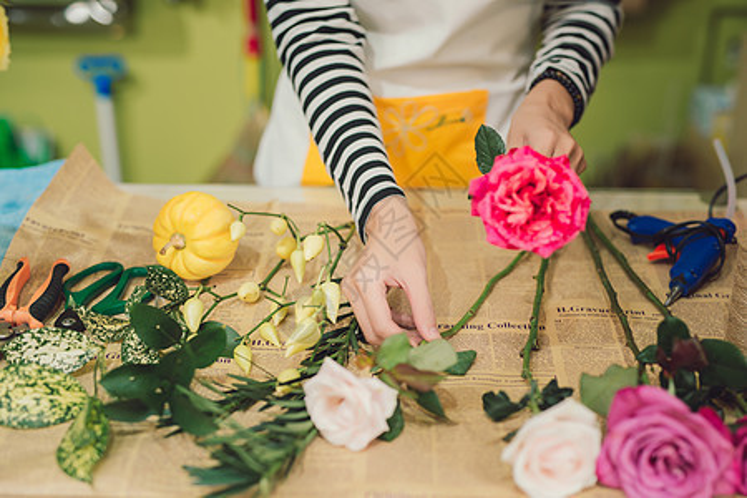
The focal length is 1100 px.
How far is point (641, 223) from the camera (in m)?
1.099
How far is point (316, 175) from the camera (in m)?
1.235
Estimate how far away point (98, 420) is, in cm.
84.4
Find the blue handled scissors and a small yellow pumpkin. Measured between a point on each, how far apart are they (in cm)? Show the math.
Blue handled scissors: pixel (98, 289), depth ≈ 103.4 cm
Small yellow pumpkin: pixel (195, 236), depth ≈ 103.5 cm
Offset in the image plane ≈ 10.3 cm
Depth offset = 103.5 − 103.4 = 0.1 cm
Distance = √(offset in the image plane² + depth offset²) = √(10.3² + 0.1²) = 10.3 cm
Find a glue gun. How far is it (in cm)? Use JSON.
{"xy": [681, 248], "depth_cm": 105.5}
